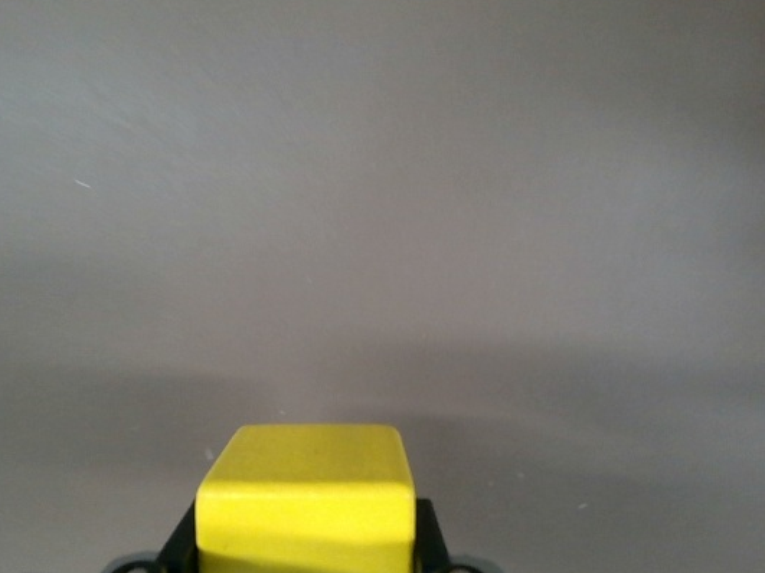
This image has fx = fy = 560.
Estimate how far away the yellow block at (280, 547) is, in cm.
12.7
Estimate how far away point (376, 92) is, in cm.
25.5
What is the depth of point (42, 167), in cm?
26.2
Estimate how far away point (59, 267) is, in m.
0.269
